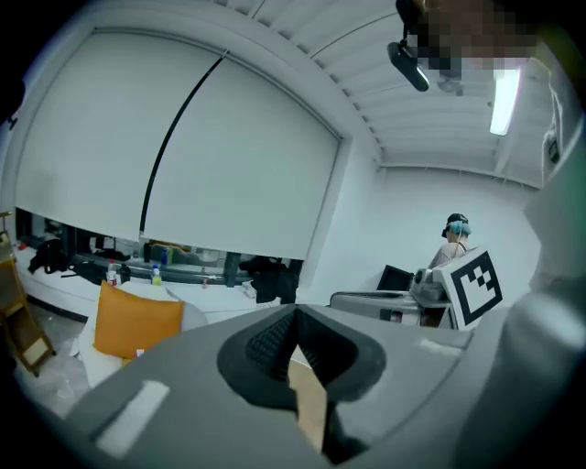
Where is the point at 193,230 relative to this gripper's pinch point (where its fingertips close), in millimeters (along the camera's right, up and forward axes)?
(-828, 96, 877)

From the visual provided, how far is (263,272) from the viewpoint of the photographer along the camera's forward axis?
165.0 centimetres

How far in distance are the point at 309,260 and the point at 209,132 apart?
1727 mm

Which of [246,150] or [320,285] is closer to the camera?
[246,150]

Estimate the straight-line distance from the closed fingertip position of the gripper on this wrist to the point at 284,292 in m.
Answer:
1.396

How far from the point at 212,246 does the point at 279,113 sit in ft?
4.896

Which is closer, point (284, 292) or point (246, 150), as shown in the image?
point (246, 150)

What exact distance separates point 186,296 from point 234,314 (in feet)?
1.539

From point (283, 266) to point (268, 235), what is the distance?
72.1 centimetres

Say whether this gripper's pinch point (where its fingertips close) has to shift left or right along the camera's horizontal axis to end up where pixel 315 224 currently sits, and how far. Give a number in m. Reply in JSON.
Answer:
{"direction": "right", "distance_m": 0.272}

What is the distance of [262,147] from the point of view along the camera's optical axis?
1172 mm

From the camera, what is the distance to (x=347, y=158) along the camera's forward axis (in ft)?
5.275

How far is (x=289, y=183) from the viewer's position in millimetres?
1439

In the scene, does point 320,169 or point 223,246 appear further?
point 320,169

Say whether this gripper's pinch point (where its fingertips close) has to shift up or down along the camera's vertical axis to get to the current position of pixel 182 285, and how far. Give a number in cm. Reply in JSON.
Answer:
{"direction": "down", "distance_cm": 42.3}

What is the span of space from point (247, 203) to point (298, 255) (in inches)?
35.41

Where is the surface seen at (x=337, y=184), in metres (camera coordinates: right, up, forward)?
(0.551, 0.649, 1.658)

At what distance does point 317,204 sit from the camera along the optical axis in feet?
5.713

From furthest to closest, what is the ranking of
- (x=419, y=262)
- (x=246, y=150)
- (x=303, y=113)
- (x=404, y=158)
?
(x=404, y=158) > (x=419, y=262) > (x=303, y=113) > (x=246, y=150)

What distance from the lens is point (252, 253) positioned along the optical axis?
1354mm

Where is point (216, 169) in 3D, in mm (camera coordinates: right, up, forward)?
(-640, 551, 992)

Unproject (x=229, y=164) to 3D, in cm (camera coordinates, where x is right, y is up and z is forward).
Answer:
(-55.2, 60.8, 104.3)

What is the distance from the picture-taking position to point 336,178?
167.9 centimetres

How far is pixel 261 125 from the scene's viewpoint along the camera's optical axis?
1.105 meters

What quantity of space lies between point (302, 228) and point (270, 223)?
1.450ft

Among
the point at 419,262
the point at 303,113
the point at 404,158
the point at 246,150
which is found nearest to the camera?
the point at 246,150

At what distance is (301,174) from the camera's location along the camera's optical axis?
1.500m
